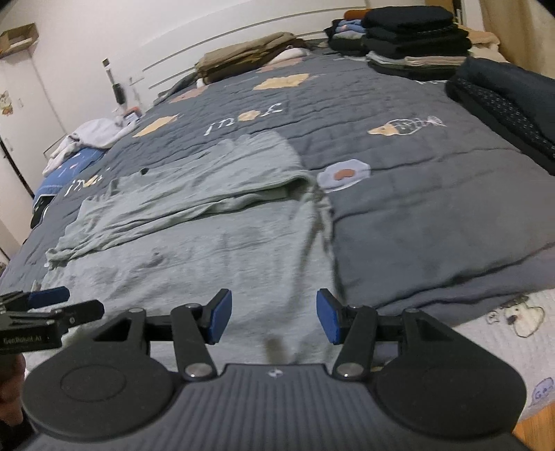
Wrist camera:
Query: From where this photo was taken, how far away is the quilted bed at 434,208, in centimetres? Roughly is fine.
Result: ~22 cm
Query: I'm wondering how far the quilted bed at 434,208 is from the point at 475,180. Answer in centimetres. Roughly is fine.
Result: ~8 cm
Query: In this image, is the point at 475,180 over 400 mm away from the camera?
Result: No
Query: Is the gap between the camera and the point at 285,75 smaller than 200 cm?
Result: Yes
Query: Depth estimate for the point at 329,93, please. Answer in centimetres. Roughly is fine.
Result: ~58 cm
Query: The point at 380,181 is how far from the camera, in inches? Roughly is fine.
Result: ~11 in
